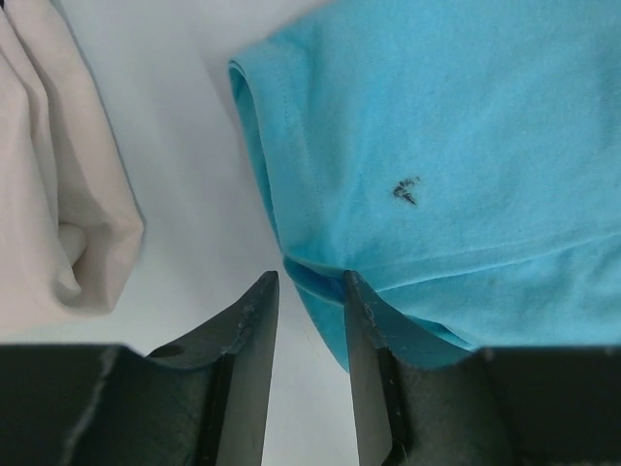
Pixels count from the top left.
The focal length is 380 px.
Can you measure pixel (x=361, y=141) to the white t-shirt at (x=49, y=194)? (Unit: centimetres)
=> 13.1
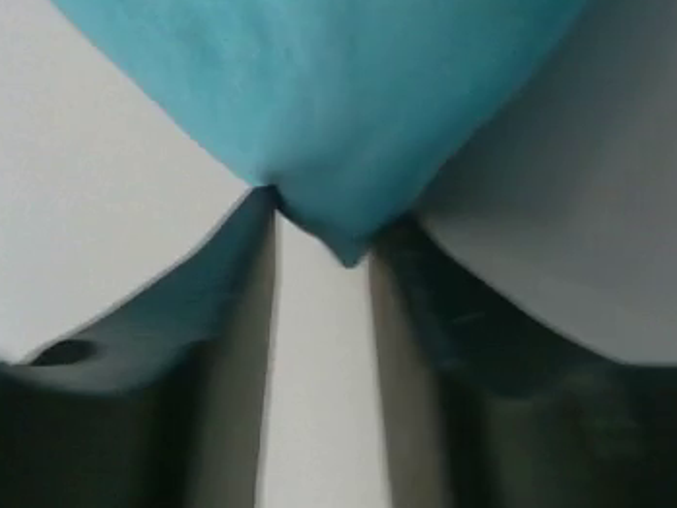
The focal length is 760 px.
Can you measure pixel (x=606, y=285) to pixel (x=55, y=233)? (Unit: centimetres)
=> 23.6
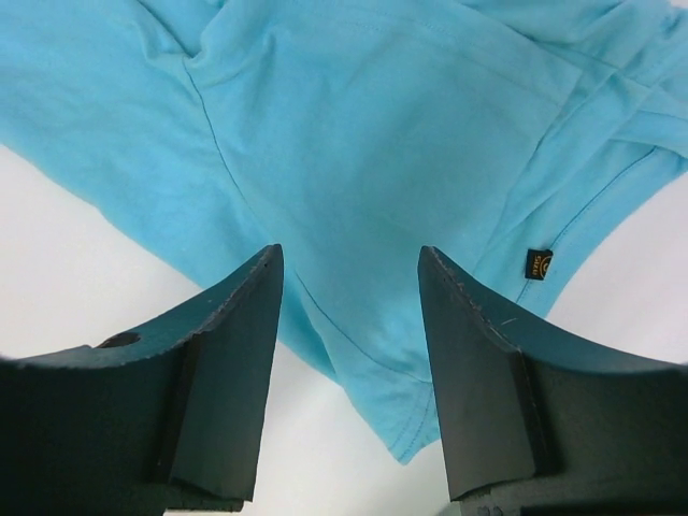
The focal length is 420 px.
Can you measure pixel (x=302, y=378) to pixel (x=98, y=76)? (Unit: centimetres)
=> 18.6
